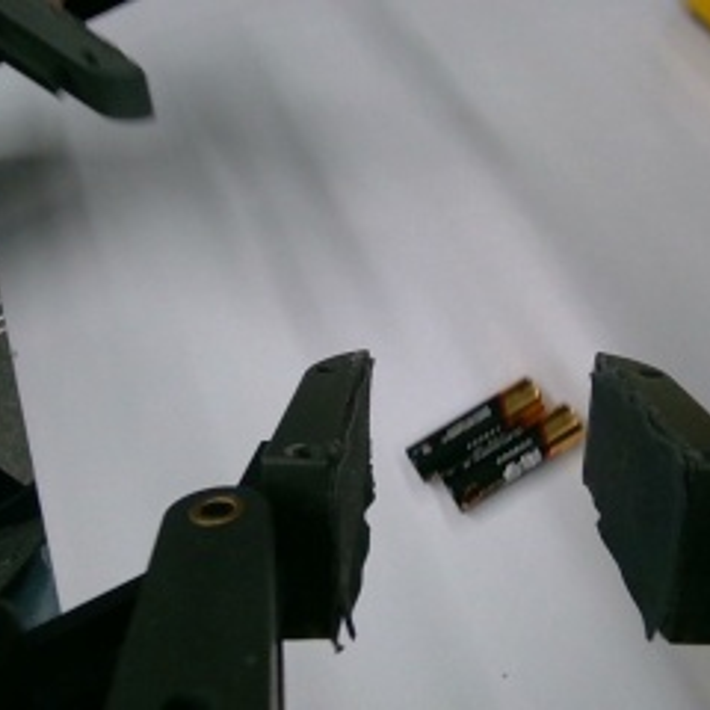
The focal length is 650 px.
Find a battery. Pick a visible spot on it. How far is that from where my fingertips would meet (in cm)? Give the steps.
Where the fingertips would meet: pixel (467, 392), depth ≈ 11.2 cm
Battery: pixel (510, 409), depth ≈ 21.4 cm
Ahead = object depth - fingertip depth = 21.4 - 11.2 = 10.2 cm
Right of the fingertips ≈ 2.2 cm
Down from the fingertips ≈ 1.2 cm
Distance = sqrt(ahead^2 + right^2 + down^2) = sqrt(10.2^2 + 2.2^2 + 1.2^2) = 10.5 cm
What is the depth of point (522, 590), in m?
0.203
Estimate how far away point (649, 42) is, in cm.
29.3
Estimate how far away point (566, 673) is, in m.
0.190
